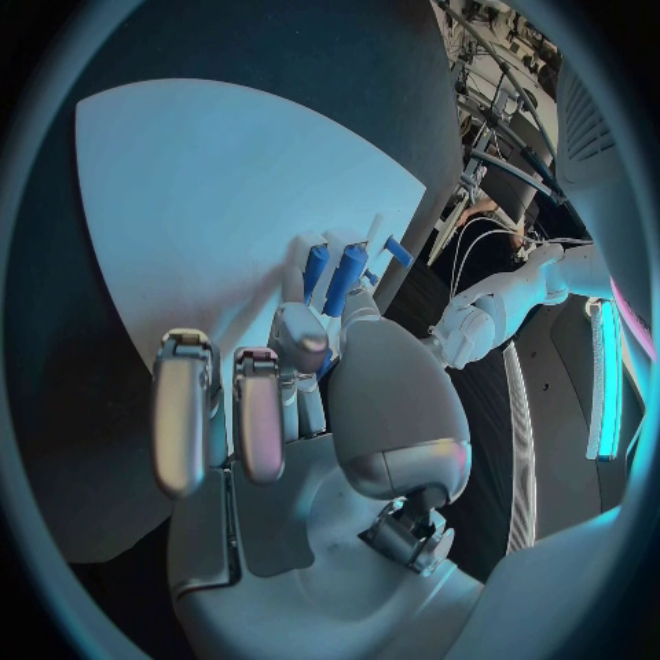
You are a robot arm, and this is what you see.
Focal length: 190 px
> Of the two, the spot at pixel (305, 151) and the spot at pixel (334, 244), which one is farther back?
spot at pixel (334, 244)
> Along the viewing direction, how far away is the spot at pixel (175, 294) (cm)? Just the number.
7.5
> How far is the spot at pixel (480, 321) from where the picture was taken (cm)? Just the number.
26.5
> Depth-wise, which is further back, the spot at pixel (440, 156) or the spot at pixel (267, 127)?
spot at pixel (440, 156)
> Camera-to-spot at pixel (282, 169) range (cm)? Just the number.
8.3
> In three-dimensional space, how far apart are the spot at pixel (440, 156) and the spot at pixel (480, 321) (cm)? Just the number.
24.5
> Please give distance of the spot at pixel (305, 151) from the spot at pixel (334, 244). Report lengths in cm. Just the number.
6.3
